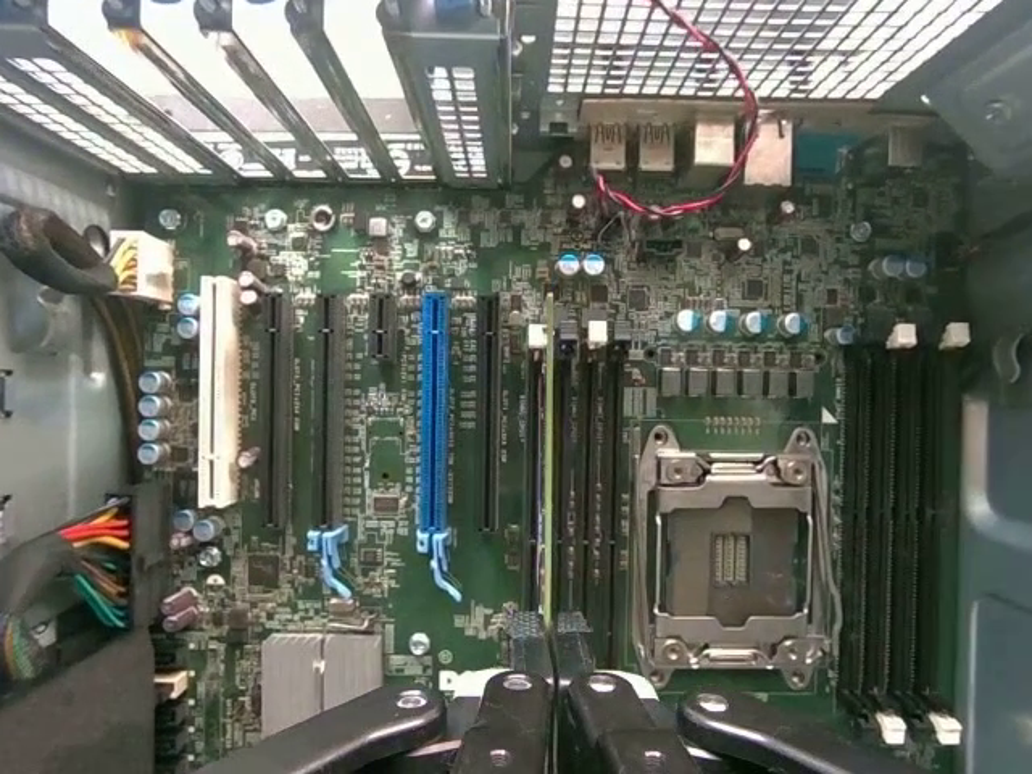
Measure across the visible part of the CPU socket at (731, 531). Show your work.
Physical size ≈ 8.3 cm
Opposite edges: (730, 667), (733, 453)
Size in the image = sqrt((733 - 730)^2 + (667 - 453)^2) = 214 px
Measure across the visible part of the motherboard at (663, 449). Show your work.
Physical size ≈ 31.5 cm
Opposite edges: (141, 448), (955, 451)
Size in the image = sqrt((955 - 141)^2 + (451 - 448)^2) = 814 px
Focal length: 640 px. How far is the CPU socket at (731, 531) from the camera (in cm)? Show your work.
Depth = focal length * physical size / size in the image = 640 * 8.3 / 214 = 24.8 cm
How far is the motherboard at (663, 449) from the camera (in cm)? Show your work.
Depth = focal length * physical size / size in the image = 640 * 31.5 / 814 = 24.8 cm
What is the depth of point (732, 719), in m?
0.086
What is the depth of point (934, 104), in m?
0.199
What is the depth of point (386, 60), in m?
0.153
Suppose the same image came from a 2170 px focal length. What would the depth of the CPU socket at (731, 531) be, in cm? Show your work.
Depth = focal length * physical size / size in the image = 2170 * 8.3 / 214 = 84.2 cm
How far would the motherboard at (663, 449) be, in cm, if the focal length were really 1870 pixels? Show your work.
Depth = focal length * physical size / size in the image = 1870 * 31.5 / 814 = 72.4 cm
